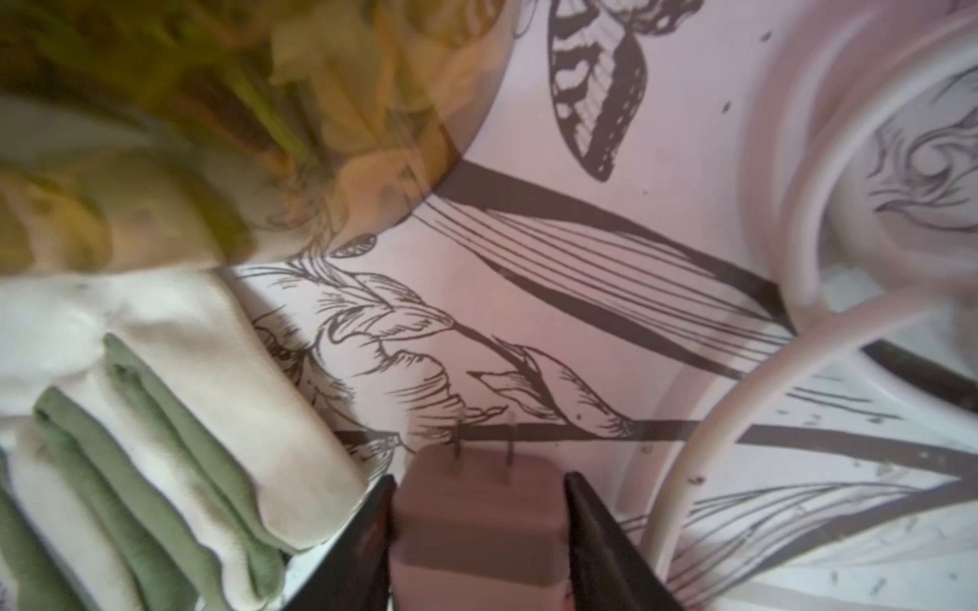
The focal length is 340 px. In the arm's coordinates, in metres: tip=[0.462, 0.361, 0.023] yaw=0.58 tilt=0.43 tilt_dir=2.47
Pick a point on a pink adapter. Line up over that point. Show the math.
Pink adapter: pixel (477, 520)
Going straight down, the gripper lands at: (482, 495)
Offset right in the image ≈ 0.001 m
Offset up in the image ≈ 0.005 m (measured in the arm's xy plane; from this camera angle, the point appears below the landing spot)
Image right, in the arm's axes = (cos(yaw), sin(yaw)) = (cos(0.58), sin(0.58)) = (0.836, 0.548)
Image up, in the arm's axes = (-sin(yaw), cos(yaw)) = (-0.548, 0.836)
Move = offset right × image right + offset up × image up = 0.001 × (0.836, 0.548) + 0.005 × (-0.548, 0.836) = (-0.002, 0.005) m
New position = tip + move = (0.462, 0.361) + (-0.002, 0.005) = (0.460, 0.366) m
Distance to move = √((-0.002)² + 0.005²) = 0.005 m
Lined up before the move (within 0.02 m)? 0.005 < 0.02, so yes
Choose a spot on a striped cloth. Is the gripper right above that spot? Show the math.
Striped cloth: pixel (158, 403)
Going straight down, the gripper lands at: (482, 495)
Offset right in the image ≈ -0.093 m
Offset up in the image ≈ 0.022 m
Image right, in the arm's axes = (cos(yaw), sin(yaw)) = (cos(0.58), sin(0.58)) = (0.836, 0.548)
Image up, in the arm's axes = (-sin(yaw), cos(yaw)) = (-0.548, 0.836)
Move = offset right × image right + offset up × image up = -0.093 × (0.836, 0.548) + 0.022 × (-0.548, 0.836) = (-0.090, -0.033) m
New position = tip + move = (0.462, 0.361) + (-0.090, -0.033) = (0.372, 0.328) m
Distance to move = √((-0.090)² + (-0.033)²) = 0.096 m
Lined up (within 0.02 m)? 0.096 ≥ 0.02, so no
